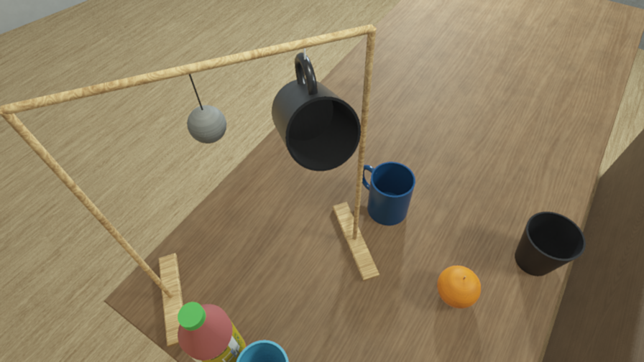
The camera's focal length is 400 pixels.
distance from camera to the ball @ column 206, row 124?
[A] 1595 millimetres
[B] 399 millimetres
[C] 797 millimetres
[B] 399 millimetres
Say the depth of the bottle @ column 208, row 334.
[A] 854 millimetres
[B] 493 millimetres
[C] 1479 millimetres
[B] 493 millimetres
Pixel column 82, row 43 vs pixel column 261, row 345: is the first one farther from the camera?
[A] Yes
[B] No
[A] Yes
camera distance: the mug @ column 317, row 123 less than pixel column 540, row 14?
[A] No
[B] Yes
[B] Yes
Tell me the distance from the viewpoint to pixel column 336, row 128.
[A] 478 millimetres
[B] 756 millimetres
[A] 478 millimetres
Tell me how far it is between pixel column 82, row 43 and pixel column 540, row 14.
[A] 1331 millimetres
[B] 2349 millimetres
[B] 2349 millimetres
